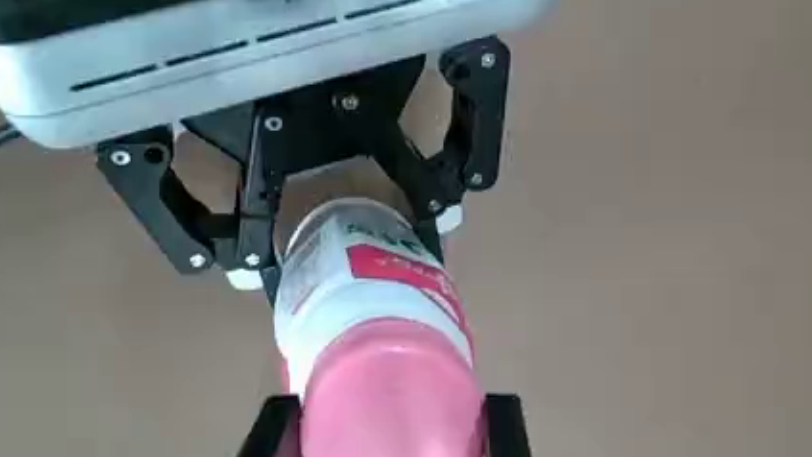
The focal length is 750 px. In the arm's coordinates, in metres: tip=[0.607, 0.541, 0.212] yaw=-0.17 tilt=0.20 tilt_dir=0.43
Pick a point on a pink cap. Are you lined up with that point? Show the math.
Pink cap: pixel (382, 419)
Spot straight below the gripper: (397, 424)
Offset right in the image ~ -0.004 m
Offset up in the image ~ 0.005 m
Image right, in the arm's axes = (cos(yaw), sin(yaw)) = (cos(-0.17), sin(-0.17)) = (0.986, -0.169)
Image up, in the arm's axes = (-sin(yaw), cos(yaw)) = (0.169, 0.986)
Move = offset right * image right + offset up * image up = -0.004 * (0.986, -0.169) + 0.005 * (0.169, 0.986) = (-0.003, 0.006) m
Goal = tip + move = (0.607, 0.541) + (-0.003, 0.006) = (0.604, 0.547) m
Length of the move = sqrt((-0.003)**2 + 0.006**2) = 0.007 m
Lined up (within 0.02 m)? 0.007 < 0.02, so yes
